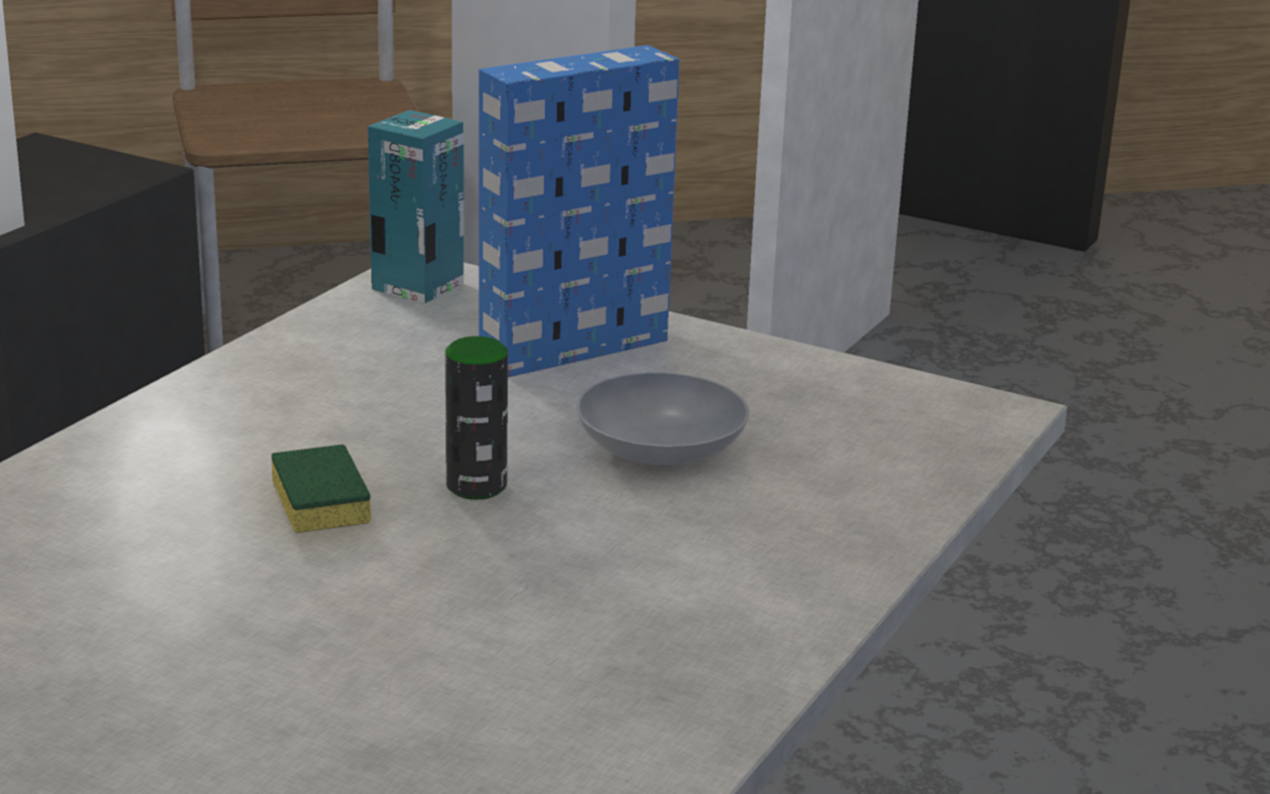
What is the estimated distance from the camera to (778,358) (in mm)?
2053

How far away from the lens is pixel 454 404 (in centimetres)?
172.2

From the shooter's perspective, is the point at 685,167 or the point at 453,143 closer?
the point at 453,143

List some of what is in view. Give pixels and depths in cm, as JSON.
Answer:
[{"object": "bowl", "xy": [662, 417], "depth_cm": 190.3}]

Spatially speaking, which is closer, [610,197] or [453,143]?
[610,197]

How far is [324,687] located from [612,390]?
50.9 cm

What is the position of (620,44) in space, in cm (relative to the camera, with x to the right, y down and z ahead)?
(-2.6, -64.8, 376.1)

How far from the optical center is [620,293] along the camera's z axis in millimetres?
2027

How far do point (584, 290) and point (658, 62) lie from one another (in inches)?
9.14

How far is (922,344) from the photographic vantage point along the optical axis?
4049mm

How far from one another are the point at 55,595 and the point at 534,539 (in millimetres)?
384

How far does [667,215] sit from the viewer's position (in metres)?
2.022

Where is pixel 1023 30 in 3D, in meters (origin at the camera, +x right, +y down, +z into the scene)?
(0.842, -0.795, 4.437)

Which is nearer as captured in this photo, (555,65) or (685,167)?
(555,65)

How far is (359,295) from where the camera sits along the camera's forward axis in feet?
7.116

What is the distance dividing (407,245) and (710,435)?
1.470ft

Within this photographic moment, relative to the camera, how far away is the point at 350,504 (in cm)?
170.0

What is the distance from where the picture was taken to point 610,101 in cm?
193.4
